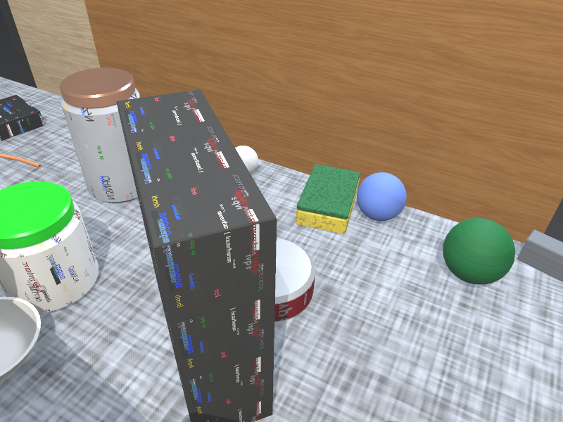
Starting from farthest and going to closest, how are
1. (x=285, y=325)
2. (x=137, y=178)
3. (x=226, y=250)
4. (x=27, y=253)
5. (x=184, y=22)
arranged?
(x=184, y=22) → (x=285, y=325) → (x=27, y=253) → (x=137, y=178) → (x=226, y=250)

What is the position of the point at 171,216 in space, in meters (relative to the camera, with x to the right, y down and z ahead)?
(-0.054, 0.003, 0.223)

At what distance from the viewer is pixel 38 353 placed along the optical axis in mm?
391

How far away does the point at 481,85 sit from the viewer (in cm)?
70.1

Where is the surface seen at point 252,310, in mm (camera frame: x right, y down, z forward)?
(-17, 58, 263)

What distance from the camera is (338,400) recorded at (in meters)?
0.364

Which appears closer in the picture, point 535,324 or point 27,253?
point 27,253

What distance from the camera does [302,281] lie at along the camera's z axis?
1.360 ft

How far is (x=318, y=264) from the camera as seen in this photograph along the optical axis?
1.577 feet

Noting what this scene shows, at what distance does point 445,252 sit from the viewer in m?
0.453

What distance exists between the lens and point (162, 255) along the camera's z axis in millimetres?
212

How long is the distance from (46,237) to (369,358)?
0.293 meters

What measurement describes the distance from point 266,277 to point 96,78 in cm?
36.2

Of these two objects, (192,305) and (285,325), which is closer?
(192,305)

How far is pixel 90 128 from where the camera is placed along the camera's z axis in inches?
18.93

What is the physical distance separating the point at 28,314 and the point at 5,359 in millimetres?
39

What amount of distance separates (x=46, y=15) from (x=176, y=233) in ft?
5.703

